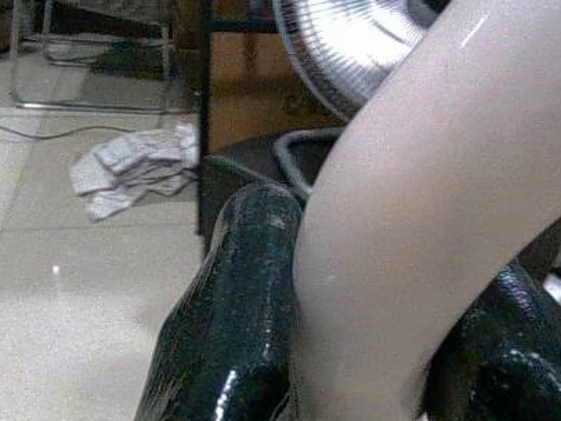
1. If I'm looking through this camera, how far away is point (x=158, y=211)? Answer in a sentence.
The camera's distance to point (x=158, y=211) comes out to 120.3 centimeters.
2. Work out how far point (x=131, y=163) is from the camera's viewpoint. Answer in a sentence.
Judging by eye, point (x=131, y=163) is 118.6 centimeters from the camera.
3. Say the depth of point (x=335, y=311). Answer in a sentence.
Along the camera's viewing axis, point (x=335, y=311) is 6.5 centimeters out.
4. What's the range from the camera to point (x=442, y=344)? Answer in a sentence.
The distance from the camera to point (x=442, y=344) is 6.9 centimeters.
